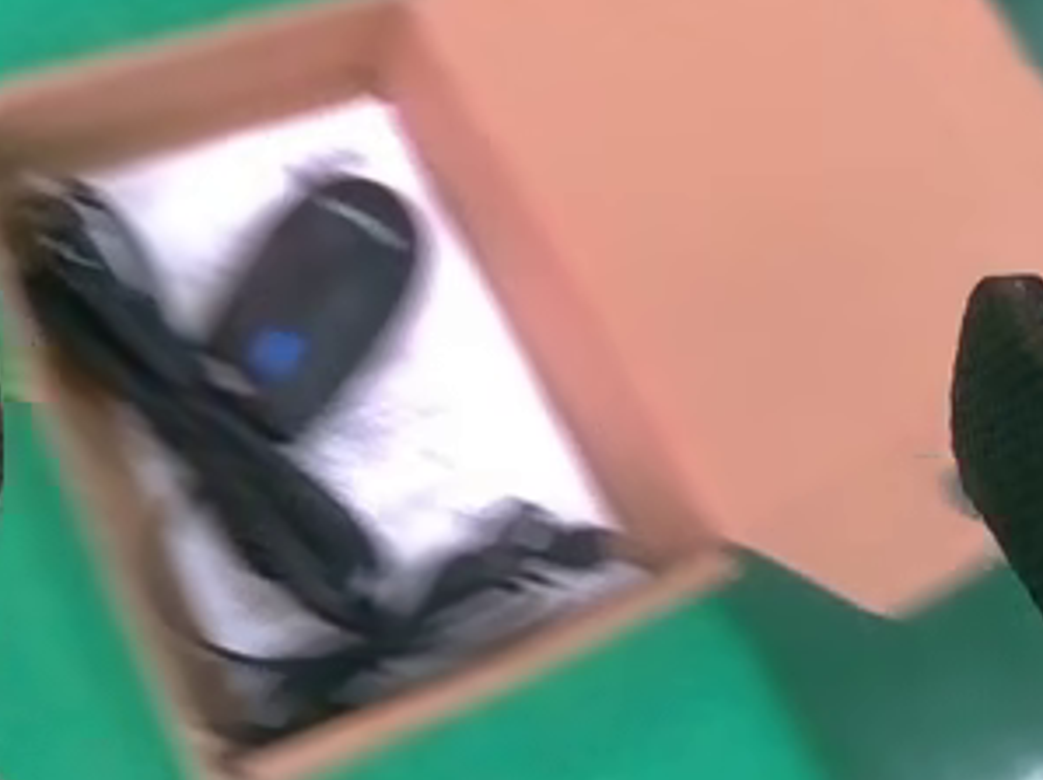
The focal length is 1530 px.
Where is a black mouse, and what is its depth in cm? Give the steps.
Location: (309, 313)
Edge pixels: (256, 249), (377, 350)
Size in pixels = √((377 − 256)² + (350 − 249)²) = 158 px
True size ≈ 5.5 cm
Depth = focal length × true size ÷ size in pixels = 1530 × 5.5 ÷ 158 = 53.3 cm
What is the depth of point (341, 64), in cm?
58.2
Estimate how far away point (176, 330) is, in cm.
52.1
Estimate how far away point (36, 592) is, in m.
0.483
